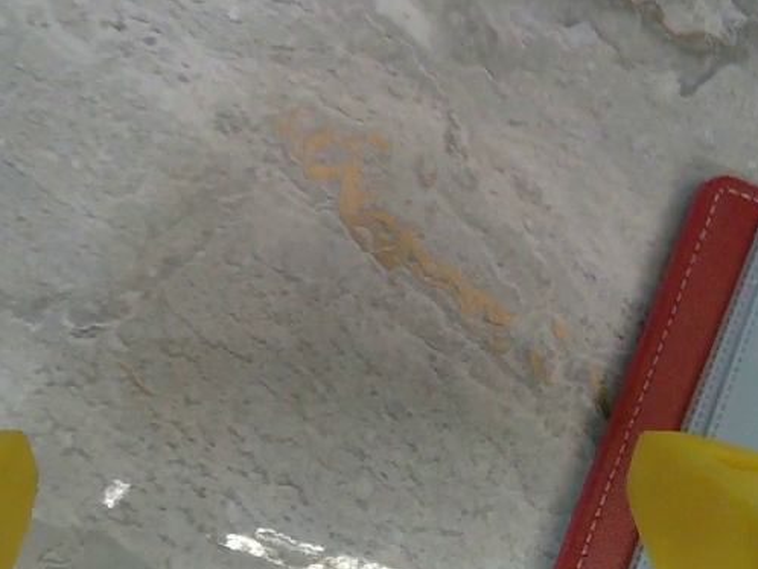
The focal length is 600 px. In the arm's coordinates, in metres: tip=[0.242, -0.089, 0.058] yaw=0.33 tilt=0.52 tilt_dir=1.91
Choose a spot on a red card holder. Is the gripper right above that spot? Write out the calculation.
Red card holder: pixel (713, 248)
Where the gripper would land: (331, 407)
Error right in the image ~ 0.084 m
Error up in the image ~ 0.036 m
Image right, in the arm's axes = (cos(yaw), sin(yaw)) = (cos(0.33), sin(0.33)) = (0.946, 0.324)
Image up, in the arm's axes = (-sin(yaw), cos(yaw)) = (-0.324, 0.946)
Move = error right * image right + error up * image up = 0.084 * (0.946, 0.324) + 0.036 * (-0.324, 0.946) = (0.068, 0.061) m
Goal = tip + move = (0.242, -0.089) + (0.068, 0.061) = (0.310, -0.028) m
Distance to move = sqrt(0.068**2 + 0.061**2) = 0.091 m
Lined up (within 0.02 m)? 0.091 >= 0.02, so no
